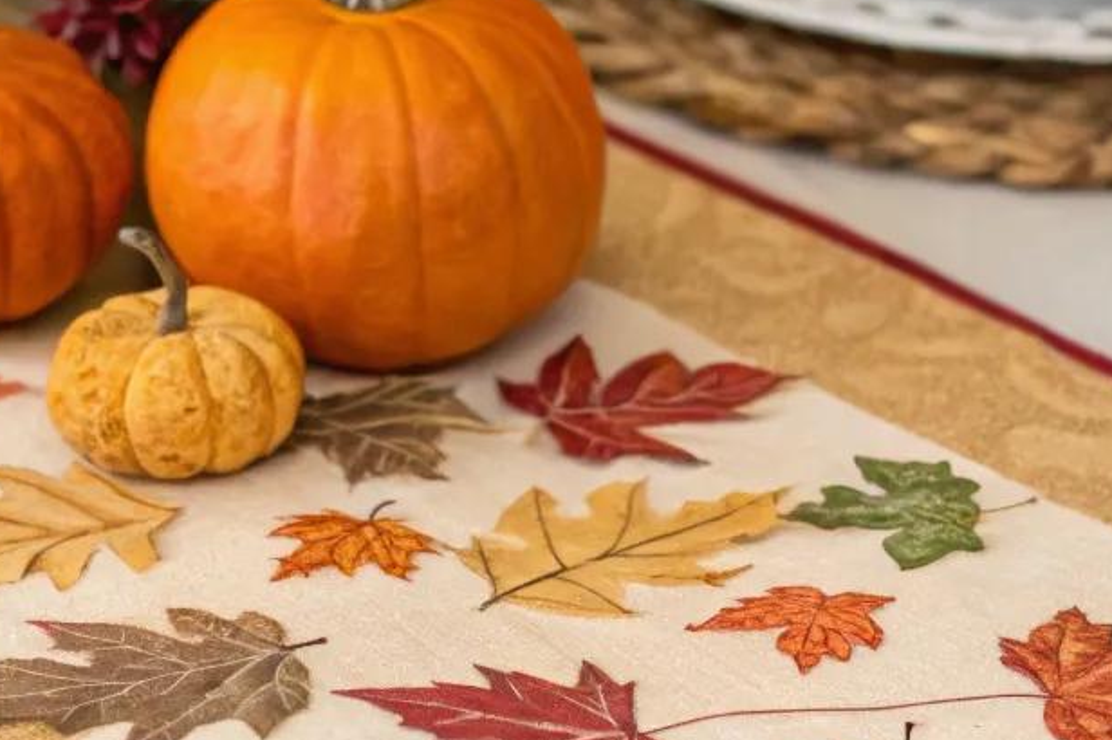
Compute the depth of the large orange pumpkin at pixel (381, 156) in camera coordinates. 4.5 feet from the camera.
